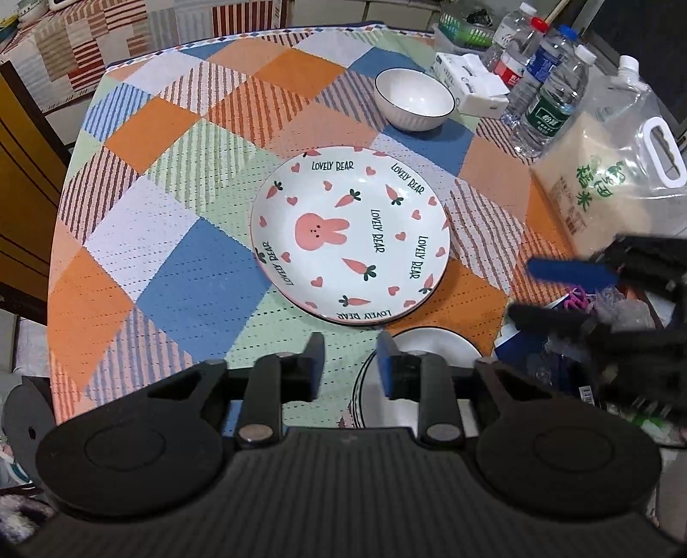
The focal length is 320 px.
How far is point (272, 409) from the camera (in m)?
0.070
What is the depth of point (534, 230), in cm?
40.7
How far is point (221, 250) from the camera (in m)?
0.328
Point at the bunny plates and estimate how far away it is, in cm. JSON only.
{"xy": [350, 234], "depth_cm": 33.2}
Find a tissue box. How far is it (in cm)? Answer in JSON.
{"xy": [470, 82], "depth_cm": 45.2}
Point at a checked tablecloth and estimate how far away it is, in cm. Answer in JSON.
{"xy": [189, 283], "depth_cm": 30.7}
